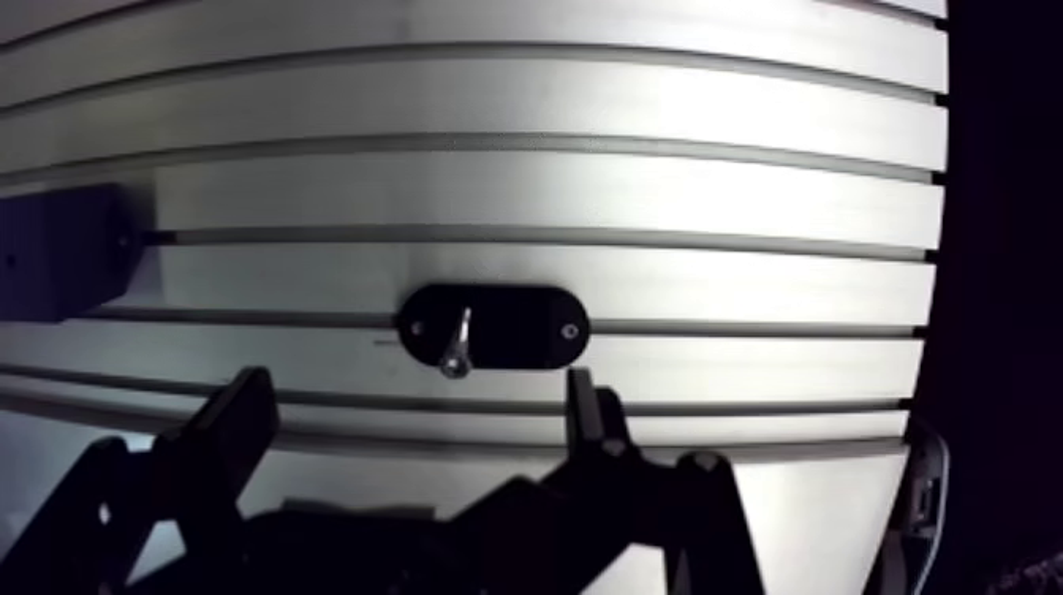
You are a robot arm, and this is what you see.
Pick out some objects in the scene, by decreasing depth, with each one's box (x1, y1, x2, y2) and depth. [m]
black oval plate: [395, 285, 590, 370], 0.319 m
dark blue block: [0, 185, 142, 321], 0.275 m

